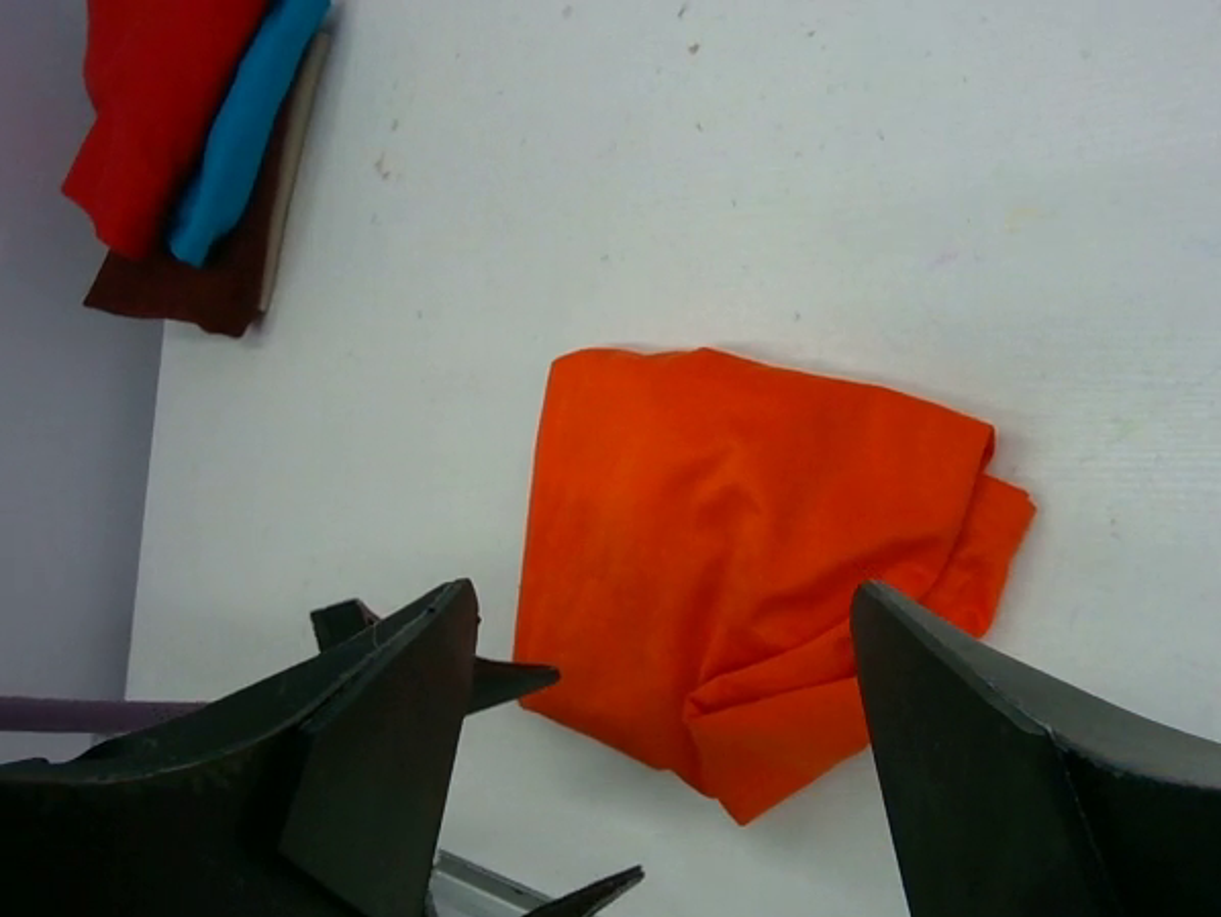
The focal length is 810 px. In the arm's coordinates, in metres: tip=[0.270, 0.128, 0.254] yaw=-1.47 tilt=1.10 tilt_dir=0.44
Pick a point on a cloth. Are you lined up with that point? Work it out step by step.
Cloth: pixel (719, 495)
Where the gripper would land, going straight down: (965, 602)
Error right in the image ≈ -0.099 m
Error up in the image ≈ 0.049 m
Image right, in the arm's axes = (cos(yaw), sin(yaw)) = (cos(-1.47), sin(-1.47)) = (0.101, -0.995)
Image up, in the arm's axes = (-sin(yaw), cos(yaw)) = (0.995, 0.101)
Move = error right · image right + error up · image up = -0.099 · (0.101, -0.995) + 0.049 · (0.995, 0.101) = (0.039, 0.103) m
New position = tip + move = (0.270, 0.128) + (0.039, 0.103) = (0.309, 0.231) m
Length of the move = √(0.039² + 0.103²) = 0.110 m
Lined up (within 0.02 m)? 0.110 ≥ 0.02, so no
